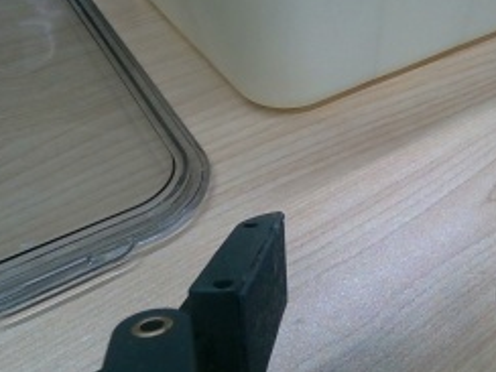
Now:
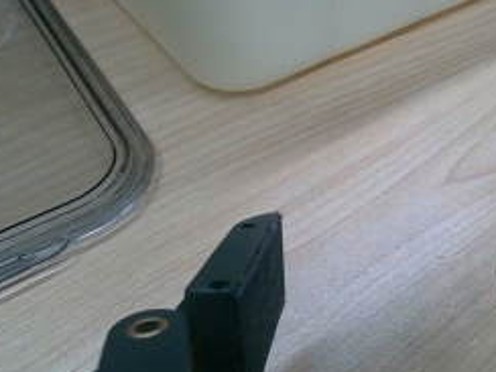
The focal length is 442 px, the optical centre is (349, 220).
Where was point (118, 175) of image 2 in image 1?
[178, 184]
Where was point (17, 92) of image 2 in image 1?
[77, 102]
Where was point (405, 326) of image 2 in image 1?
[452, 336]
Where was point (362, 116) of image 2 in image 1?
[404, 136]
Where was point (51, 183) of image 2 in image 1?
[113, 189]
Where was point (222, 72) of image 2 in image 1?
[273, 90]
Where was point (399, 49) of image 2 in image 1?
[436, 74]
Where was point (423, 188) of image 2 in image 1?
[464, 206]
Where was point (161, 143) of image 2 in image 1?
[214, 155]
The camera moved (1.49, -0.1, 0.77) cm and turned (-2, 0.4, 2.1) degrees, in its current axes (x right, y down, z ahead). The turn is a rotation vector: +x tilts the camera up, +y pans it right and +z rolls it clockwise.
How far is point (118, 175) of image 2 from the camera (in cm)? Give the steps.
Same point in image 1: (178, 184)
Lens distortion: small
Without the rotation = (178, 184) rotated by (2, -0.4, -2.1) degrees = (172, 175)
Disparity in x = 172 - 118 = 54 px
Pixels from centre = 172 - 349 = -177 px
Depth = (focal length * move right - pixels from centre * move ahead) / disparity = (442 * 1.49 - (-177) * 0.77) / 54 = (658.58 - (-136.29)) / 54 = 794.87 / 54 = 14.7 cm
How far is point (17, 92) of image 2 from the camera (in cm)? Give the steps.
Same point in image 1: (77, 102)
Lens distortion: small
Without the rotation = (77, 102) rotated by (2, -0.4, -2.1) degrees = (66, 95)
Disparity in x = 66 - 17 = 49 px
Pixels from centre = 66 - 349 = -283 px
Depth = (focal length * move right - pixels from centre * move ahead) / disparity = (442 * 1.49 - (-283) * 0.77) / 49 = (658.58 - (-217.91)) / 49 = 876.49 / 49 = 17.9 cm
